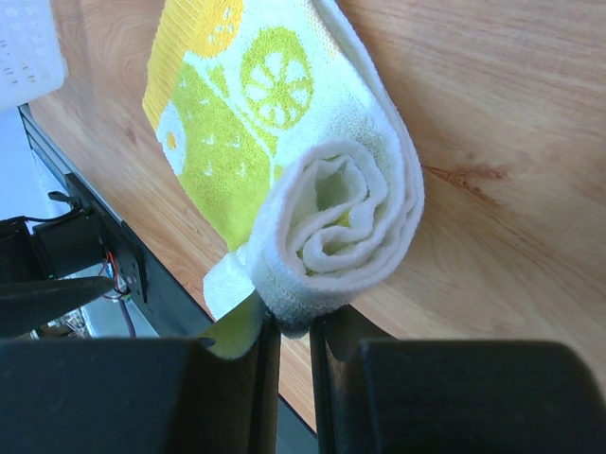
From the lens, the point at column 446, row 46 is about 0.101 metres away.
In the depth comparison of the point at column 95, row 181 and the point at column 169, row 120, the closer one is the point at column 169, row 120.
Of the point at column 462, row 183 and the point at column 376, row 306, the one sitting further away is the point at column 376, row 306.
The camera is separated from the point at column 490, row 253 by 0.112 metres.
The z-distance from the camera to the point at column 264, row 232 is 0.093 metres.
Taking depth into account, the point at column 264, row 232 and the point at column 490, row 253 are 0.071 metres apart.
